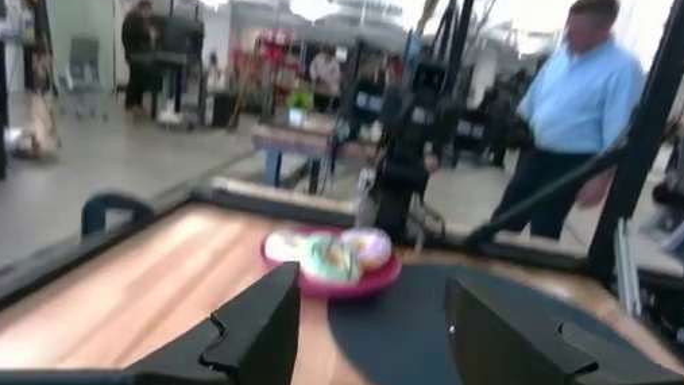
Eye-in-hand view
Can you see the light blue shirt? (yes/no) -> yes
